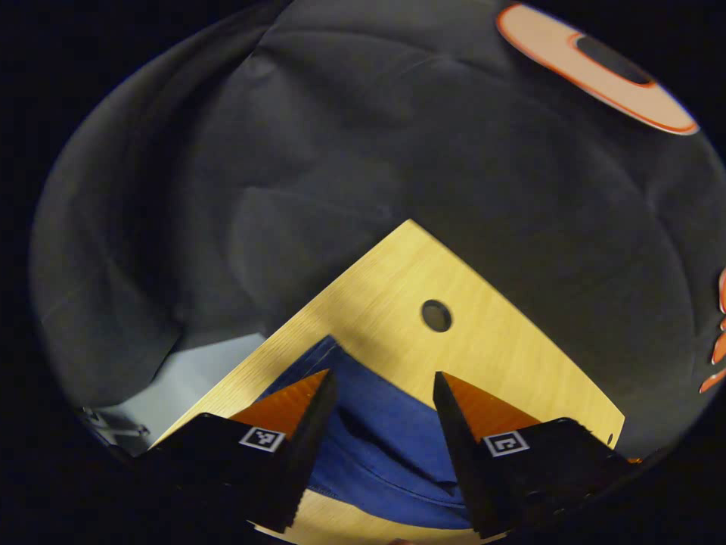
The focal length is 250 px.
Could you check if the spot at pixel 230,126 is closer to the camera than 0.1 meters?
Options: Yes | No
No
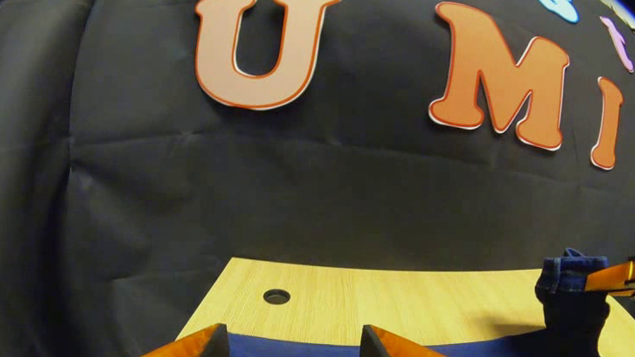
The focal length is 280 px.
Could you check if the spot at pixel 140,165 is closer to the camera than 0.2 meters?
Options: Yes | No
No
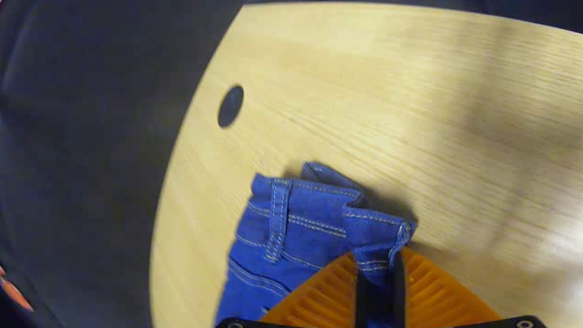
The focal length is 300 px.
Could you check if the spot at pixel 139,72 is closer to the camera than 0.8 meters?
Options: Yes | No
Yes
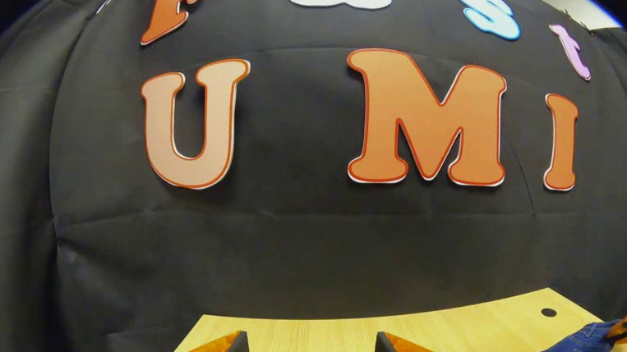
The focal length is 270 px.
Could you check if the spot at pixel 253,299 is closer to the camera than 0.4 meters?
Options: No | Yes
No
